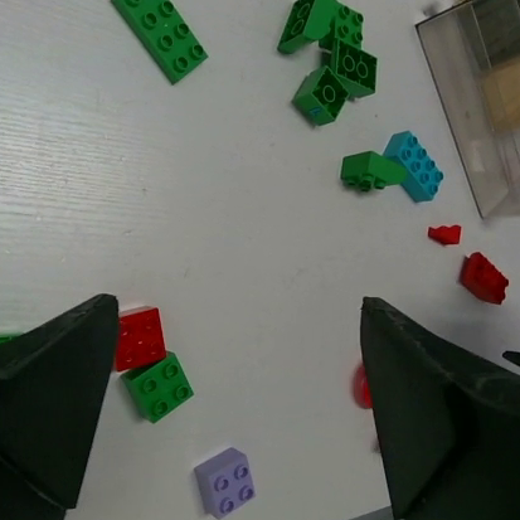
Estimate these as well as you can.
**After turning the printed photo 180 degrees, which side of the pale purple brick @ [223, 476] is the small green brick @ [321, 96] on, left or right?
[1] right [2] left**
2

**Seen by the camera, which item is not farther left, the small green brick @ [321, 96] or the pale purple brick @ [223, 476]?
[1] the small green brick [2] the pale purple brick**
1

